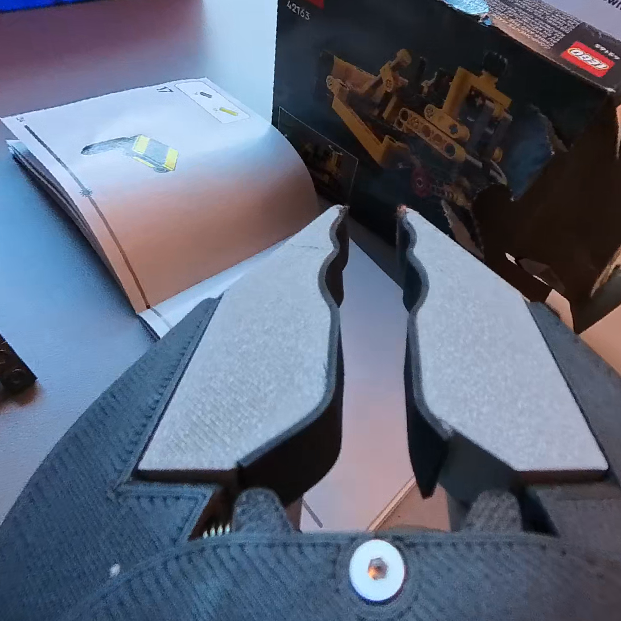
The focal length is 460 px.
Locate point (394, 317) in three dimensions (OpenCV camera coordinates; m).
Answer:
(0.041, 0.002, 0.212)

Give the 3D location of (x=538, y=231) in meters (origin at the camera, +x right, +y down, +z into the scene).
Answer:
(0.093, -0.033, 0.172)

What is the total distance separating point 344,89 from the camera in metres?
0.193

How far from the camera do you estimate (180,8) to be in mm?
343

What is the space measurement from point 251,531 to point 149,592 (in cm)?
1.2

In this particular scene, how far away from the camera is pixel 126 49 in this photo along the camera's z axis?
300mm

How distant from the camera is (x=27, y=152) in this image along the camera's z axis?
0.714ft

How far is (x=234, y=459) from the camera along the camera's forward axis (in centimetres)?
7.0

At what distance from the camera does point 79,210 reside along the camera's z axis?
0.185 metres

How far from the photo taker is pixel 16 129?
0.208 meters

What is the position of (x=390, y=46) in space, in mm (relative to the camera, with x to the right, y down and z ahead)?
(32, -104, 165)

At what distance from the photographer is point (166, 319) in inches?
7.69

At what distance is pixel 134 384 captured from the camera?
0.083 m

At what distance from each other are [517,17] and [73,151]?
18.2 cm
